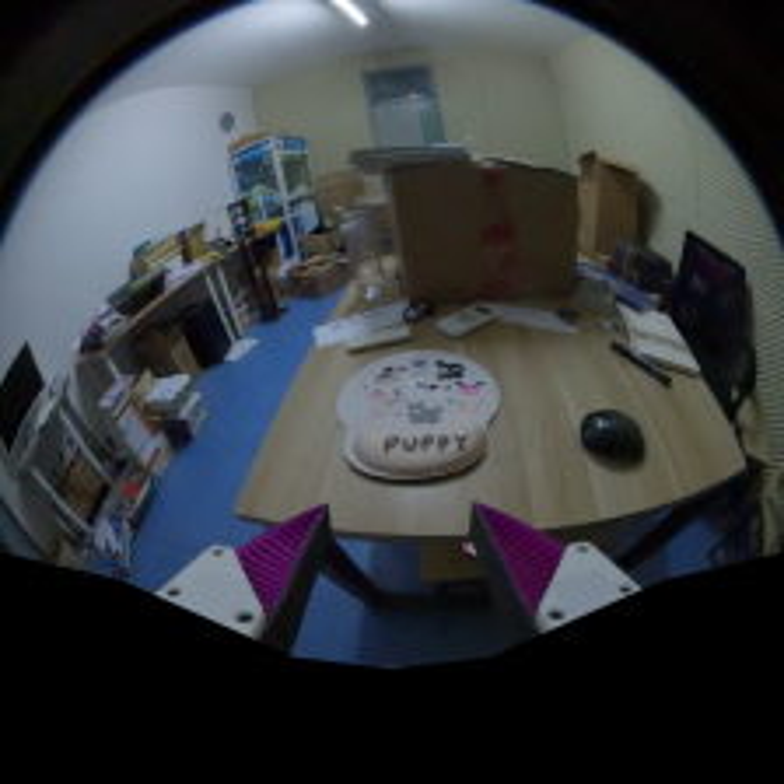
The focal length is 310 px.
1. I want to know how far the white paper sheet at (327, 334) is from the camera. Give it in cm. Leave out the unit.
62.8
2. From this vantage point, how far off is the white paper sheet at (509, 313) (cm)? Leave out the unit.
59.9
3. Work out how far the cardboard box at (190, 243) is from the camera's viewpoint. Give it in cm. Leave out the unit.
187.2
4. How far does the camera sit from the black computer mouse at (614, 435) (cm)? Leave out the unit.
29.5
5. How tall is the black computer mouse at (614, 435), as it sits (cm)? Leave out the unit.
3.6
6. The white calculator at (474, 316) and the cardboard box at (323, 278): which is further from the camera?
cardboard box
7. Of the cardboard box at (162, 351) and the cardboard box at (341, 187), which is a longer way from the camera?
cardboard box at (341, 187)
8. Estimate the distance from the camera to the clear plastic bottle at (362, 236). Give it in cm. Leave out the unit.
64.5
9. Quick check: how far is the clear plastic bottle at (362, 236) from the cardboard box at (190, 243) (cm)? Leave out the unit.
218.0
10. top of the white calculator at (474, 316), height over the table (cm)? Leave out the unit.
1.6
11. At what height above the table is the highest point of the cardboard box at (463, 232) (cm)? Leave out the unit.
29.3
